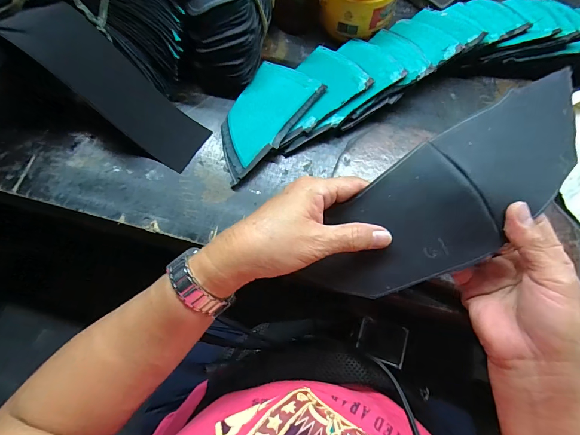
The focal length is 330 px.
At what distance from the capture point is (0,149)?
39.3cm

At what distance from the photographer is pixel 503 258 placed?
0.878 feet

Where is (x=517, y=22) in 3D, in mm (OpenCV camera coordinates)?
(275, -236, 404)

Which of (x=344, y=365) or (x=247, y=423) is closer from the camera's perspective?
(x=247, y=423)

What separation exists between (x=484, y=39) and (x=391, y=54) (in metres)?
0.110

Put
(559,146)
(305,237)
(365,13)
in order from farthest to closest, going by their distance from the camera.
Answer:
(365,13) > (559,146) > (305,237)

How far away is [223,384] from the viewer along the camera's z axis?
0.358m

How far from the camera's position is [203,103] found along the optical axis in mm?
421

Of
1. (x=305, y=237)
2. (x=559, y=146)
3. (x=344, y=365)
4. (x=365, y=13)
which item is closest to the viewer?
(x=305, y=237)

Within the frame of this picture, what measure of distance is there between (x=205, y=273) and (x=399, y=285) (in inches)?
5.86

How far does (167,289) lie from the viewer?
23.8 centimetres

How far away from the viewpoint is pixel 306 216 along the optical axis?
0.790ft

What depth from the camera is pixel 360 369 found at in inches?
13.62

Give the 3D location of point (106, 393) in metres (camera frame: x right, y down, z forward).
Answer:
(-0.134, 0.128, 0.243)

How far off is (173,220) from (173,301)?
15.2 centimetres

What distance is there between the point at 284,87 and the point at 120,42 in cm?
18.7

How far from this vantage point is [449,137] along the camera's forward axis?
0.831 feet

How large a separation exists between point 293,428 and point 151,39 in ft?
1.326

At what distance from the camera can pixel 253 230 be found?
9.04 inches

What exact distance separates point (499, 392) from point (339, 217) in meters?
0.174

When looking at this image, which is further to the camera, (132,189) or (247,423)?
(132,189)

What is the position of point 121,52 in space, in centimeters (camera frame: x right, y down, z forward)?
(-18.6, -18.3, 36.9)

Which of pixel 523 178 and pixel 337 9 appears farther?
pixel 337 9
